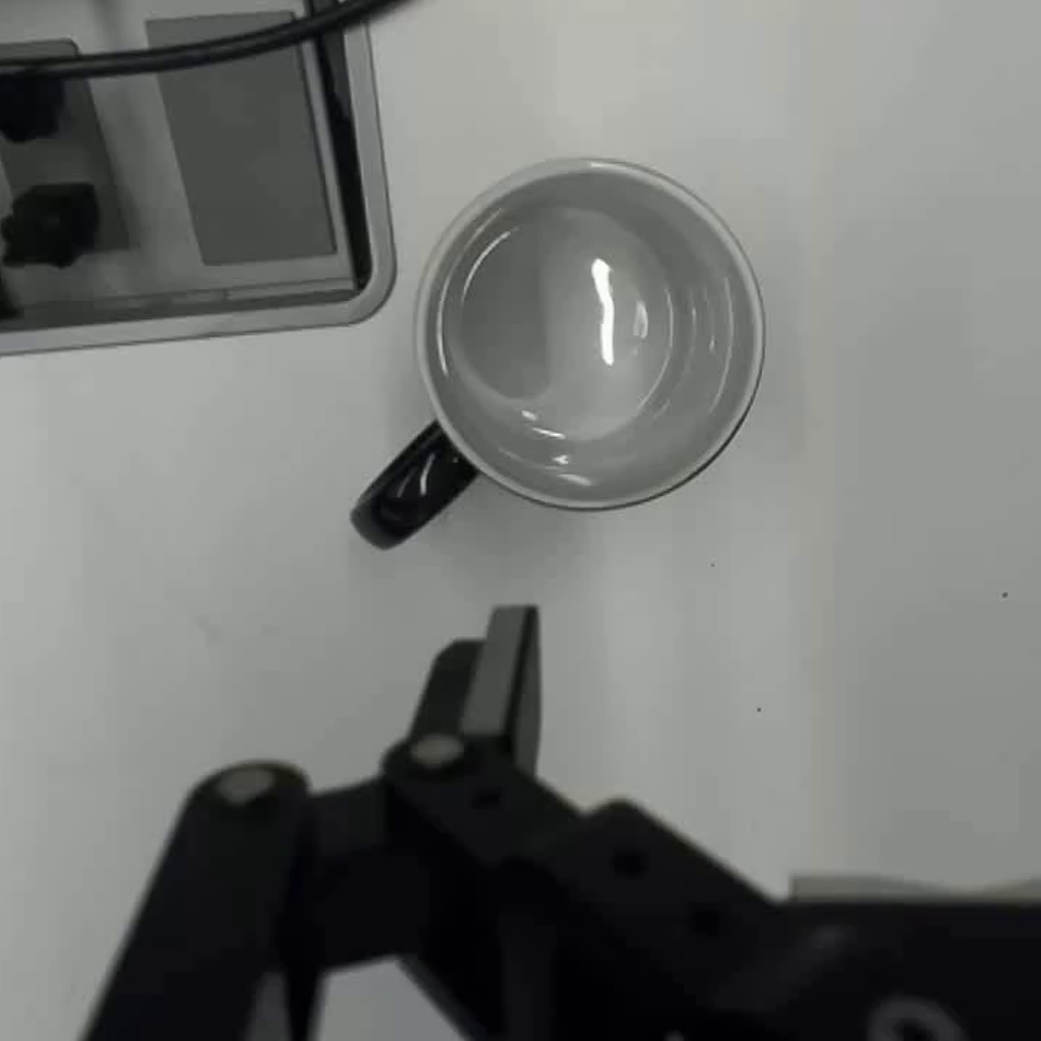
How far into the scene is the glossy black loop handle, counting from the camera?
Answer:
Roughly 25.8 centimeters.
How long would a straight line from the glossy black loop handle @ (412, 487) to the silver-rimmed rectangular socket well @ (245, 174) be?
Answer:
Roughly 13.7 centimeters.
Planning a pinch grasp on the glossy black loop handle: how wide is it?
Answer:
Roughly 1.8 centimeters.
